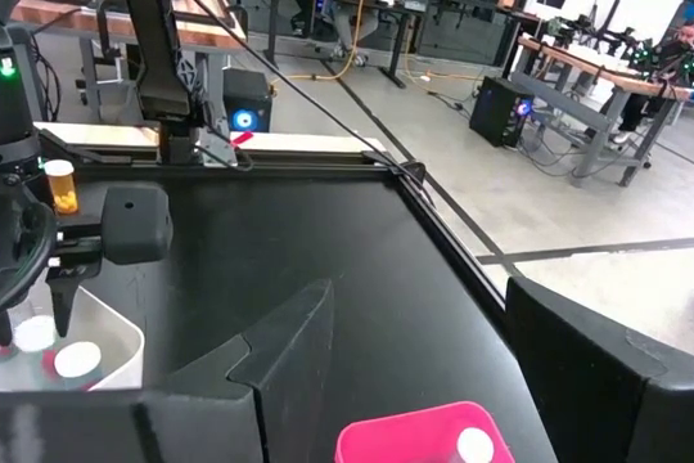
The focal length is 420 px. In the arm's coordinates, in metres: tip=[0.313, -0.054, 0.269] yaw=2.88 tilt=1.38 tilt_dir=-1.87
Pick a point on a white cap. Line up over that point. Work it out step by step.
White cap: pixel (76, 359)
Spot straight below the gripper: below the picture
Offset right in the picture ≈ -0.198 m
Offset up in the picture ≈ 0.122 m
Picture right, in the arm's axes = (cos(yaw), sin(yaw)) = (cos(2.88), sin(2.88)) = (-0.966, 0.259)
Picture up, in the arm's axes = (-sin(yaw), cos(yaw)) = (-0.259, -0.966)
Move = offset right * picture right + offset up * picture up = -0.198 * (-0.966, 0.259) + 0.122 * (-0.259, -0.966) = (0.160, -0.169) m
Goal = tip + move = (0.313, -0.054) + (0.160, -0.169) = (0.473, -0.223) m
Distance to move = sqrt(0.160^2 + (-0.169)^2) = 0.233 m
Lined up already (within 0.02 m)? 0.233 >= 0.02, so no
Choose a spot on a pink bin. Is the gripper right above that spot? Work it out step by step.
Pink bin: pixel (410, 437)
Spot straight below the gripper: below the picture
Offset right in the picture ≈ 0.053 m
Offset up in the picture ≈ 0.102 m
Picture right, in the arm's axes = (cos(yaw), sin(yaw)) = (cos(2.88), sin(2.88)) = (-0.966, 0.259)
Picture up, in the arm's axes = (-sin(yaw), cos(yaw)) = (-0.259, -0.966)
Move = offset right * picture right + offset up * picture up = 0.053 * (-0.966, 0.259) + 0.102 * (-0.259, -0.966) = (-0.078, -0.085) m
Goal = tip + move = (0.313, -0.054) + (-0.078, -0.085) = (0.235, -0.139) m
Distance to move = sqrt((-0.078)^2 + (-0.085)^2) = 0.115 m
Lined up (within 0.02 m)? 0.115 >= 0.02, so no
